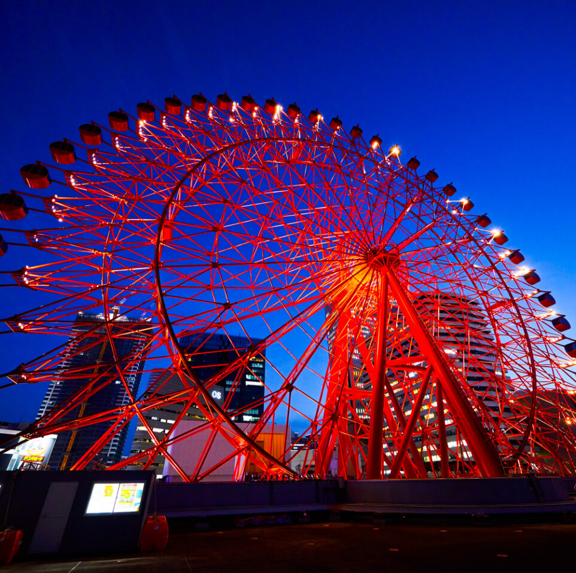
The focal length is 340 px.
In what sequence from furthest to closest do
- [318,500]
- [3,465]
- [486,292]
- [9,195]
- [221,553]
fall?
[3,465]
[486,292]
[318,500]
[9,195]
[221,553]

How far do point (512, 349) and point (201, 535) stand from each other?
25.9 m

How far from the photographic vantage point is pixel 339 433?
1858cm

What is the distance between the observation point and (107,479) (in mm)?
7488

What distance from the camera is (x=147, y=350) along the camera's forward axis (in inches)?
611

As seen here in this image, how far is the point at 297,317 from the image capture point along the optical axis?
16969 millimetres

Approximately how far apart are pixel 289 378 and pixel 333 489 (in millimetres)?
5152

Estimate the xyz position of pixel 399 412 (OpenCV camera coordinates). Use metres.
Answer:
(5.77, 6.51, 17.38)

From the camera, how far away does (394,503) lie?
36.9 ft

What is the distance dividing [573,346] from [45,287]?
34452mm

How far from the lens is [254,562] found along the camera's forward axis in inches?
228

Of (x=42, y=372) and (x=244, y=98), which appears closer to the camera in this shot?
(x=42, y=372)

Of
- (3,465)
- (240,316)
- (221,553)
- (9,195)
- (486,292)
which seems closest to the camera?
(221,553)

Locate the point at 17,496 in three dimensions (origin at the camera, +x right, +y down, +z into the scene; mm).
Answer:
(-5595, 4346, 6941)

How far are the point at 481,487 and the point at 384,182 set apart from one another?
1514cm

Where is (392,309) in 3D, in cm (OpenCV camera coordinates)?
(956, 211, 3075)

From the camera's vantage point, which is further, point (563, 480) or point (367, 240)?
point (367, 240)

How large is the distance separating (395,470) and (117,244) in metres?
14.6

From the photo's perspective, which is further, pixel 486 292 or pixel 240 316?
pixel 486 292

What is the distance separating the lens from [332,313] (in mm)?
20234

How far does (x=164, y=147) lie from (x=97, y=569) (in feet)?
50.8

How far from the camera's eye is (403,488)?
1117 centimetres

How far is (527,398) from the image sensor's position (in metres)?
53.0
